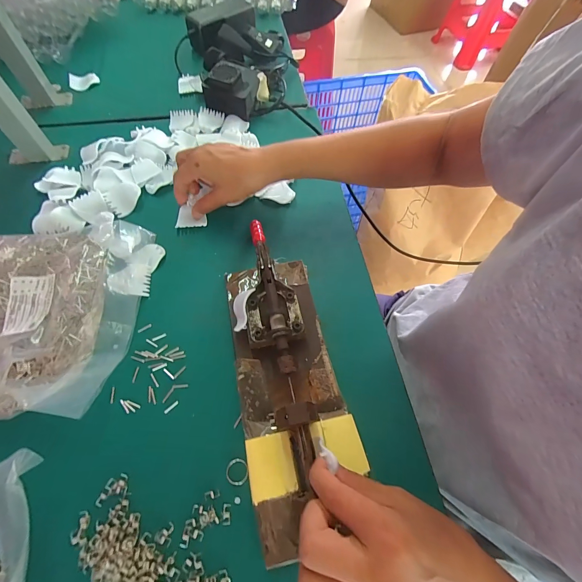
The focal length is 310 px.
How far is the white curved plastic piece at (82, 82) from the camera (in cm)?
54.5
